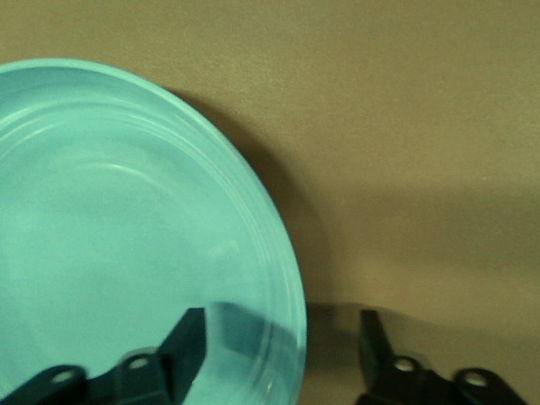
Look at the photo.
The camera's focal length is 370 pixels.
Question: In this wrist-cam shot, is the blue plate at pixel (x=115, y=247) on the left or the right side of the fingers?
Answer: Left.

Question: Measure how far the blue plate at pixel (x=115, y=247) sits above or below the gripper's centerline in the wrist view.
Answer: Up 3.5 cm.

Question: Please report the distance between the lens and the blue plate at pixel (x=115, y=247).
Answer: 16.2 cm.

